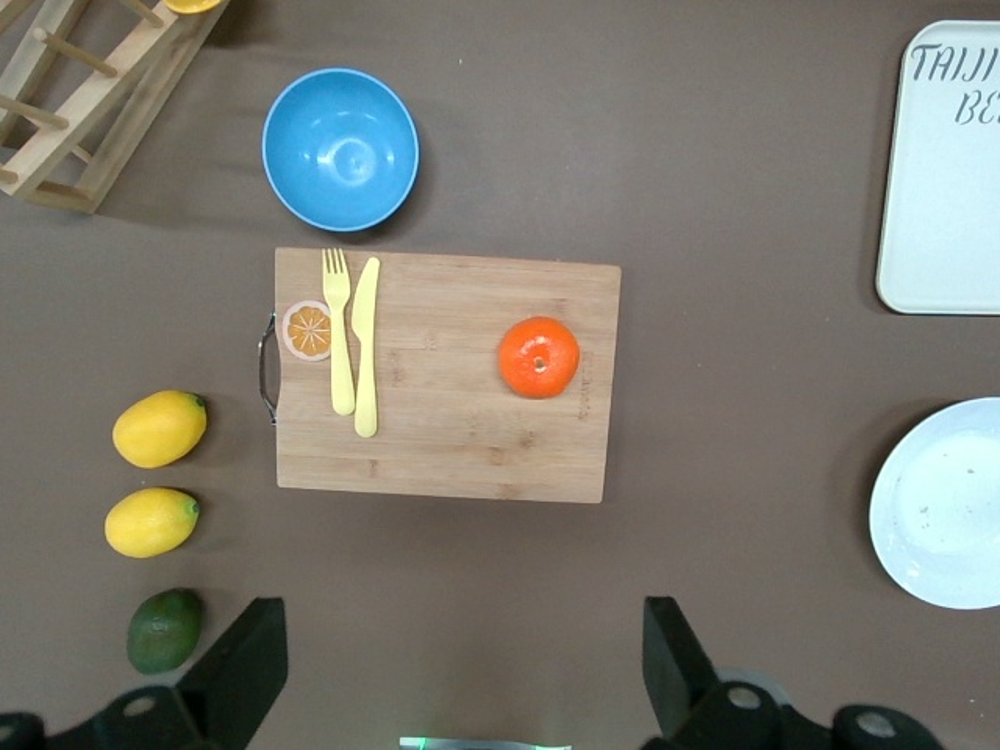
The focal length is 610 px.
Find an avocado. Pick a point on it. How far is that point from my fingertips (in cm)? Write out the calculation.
Where the fingertips would meet: pixel (467, 610), depth ~ 16.4 cm
Avocado: pixel (164, 628), depth ~ 58.5 cm
Ahead = object depth - fingertip depth = 58.5 - 16.4 = 42.1 cm
Right of the fingertips ~ -32.2 cm
Down from the fingertips ~ 17.9 cm
Total distance = sqrt(ahead**2 + right**2 + down**2) = sqrt(42.1**2 + (-32.2)**2 + 17.9**2) = 55.9 cm
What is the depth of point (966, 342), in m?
0.606
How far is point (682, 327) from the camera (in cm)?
60.0
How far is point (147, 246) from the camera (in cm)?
58.1
